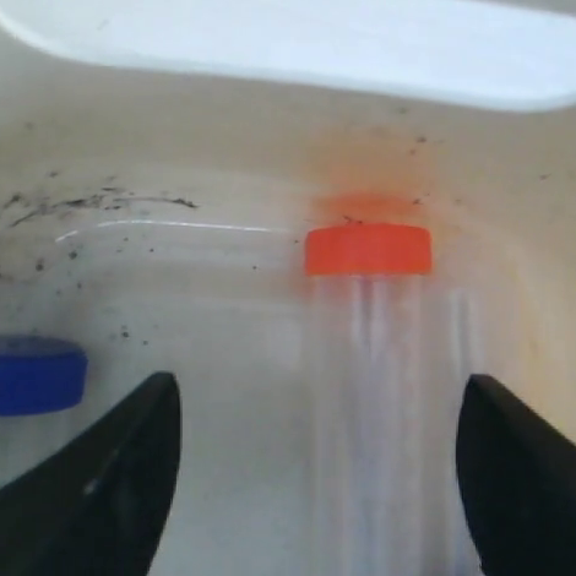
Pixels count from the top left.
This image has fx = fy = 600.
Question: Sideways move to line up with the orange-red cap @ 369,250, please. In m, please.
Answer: right: 0.01

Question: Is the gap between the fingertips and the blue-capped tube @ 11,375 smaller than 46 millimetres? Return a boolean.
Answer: False

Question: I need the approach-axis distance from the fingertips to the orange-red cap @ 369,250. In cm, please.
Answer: 3

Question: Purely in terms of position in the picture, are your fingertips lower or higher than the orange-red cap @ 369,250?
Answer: Lower

